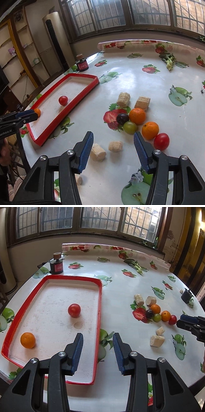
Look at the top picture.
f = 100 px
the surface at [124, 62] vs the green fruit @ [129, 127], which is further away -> It's the surface at [124, 62].
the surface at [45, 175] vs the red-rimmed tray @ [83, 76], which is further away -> It's the red-rimmed tray @ [83, 76].
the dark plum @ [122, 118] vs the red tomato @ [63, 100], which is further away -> It's the red tomato.
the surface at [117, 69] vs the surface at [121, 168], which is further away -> It's the surface at [117, 69].
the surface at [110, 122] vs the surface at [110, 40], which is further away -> It's the surface at [110, 40].
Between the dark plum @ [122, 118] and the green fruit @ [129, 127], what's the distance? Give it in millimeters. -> It's about 26 mm.
